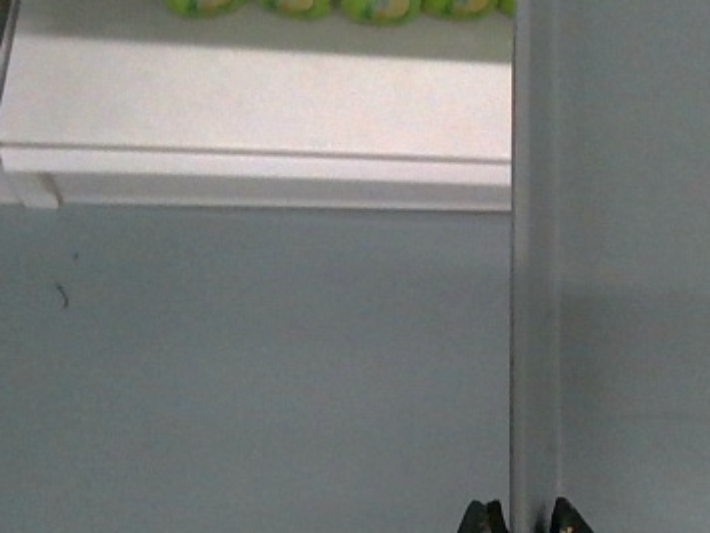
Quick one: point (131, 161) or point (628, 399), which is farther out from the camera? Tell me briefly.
Probably point (131, 161).
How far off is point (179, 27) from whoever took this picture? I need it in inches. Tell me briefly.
About 38.7 in.
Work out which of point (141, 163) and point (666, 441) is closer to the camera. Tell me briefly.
Going with point (666, 441).
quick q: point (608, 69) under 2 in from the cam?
no
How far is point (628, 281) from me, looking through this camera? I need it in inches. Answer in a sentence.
Its depth is about 4.3 in.
